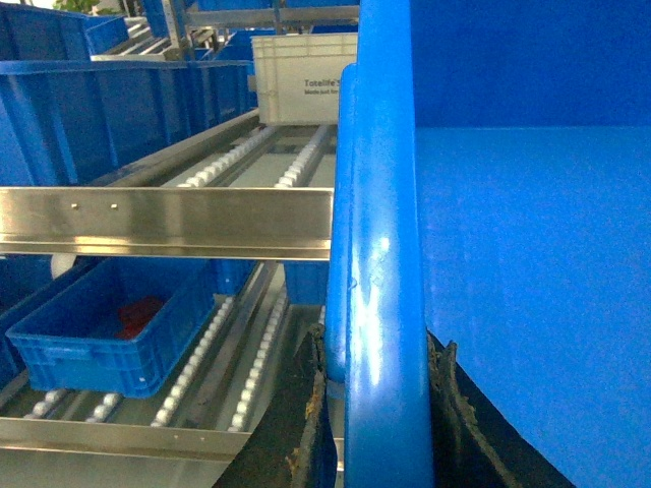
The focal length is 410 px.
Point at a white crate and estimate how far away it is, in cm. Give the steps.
Pixel: (304, 76)
Endpoints: (304, 35), (304, 125)
Apparent span = 125 − 35 = 90 px
Physical span ≈ 24.0 cm
Depth = focal length × physical span / apparent span = 410 × 24.0 / 90 = 109.3 cm
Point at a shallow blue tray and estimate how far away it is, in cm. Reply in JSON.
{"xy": [111, 330], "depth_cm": 108.2}
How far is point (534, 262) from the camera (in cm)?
25.1
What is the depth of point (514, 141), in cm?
28.6
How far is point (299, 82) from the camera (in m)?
1.167
